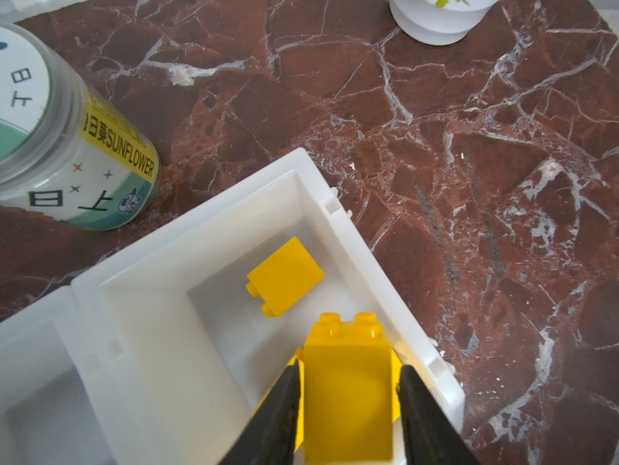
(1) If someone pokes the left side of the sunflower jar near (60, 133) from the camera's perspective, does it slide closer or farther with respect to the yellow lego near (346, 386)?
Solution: Closer.
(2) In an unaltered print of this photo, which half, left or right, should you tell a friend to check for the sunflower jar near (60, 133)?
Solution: Left.
